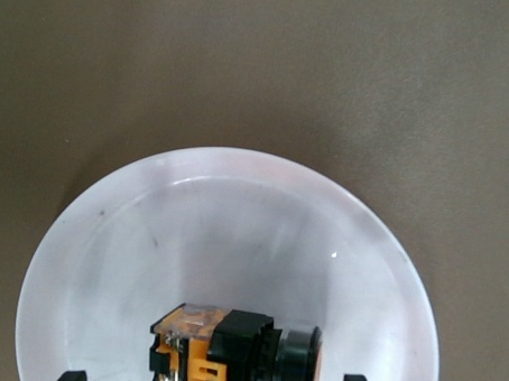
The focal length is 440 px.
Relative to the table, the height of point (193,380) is 3.7 centimetres.
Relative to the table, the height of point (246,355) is 3.7 centimetres.
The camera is 19.2 centimetres above the table.
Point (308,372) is 3.7 centimetres above the table.
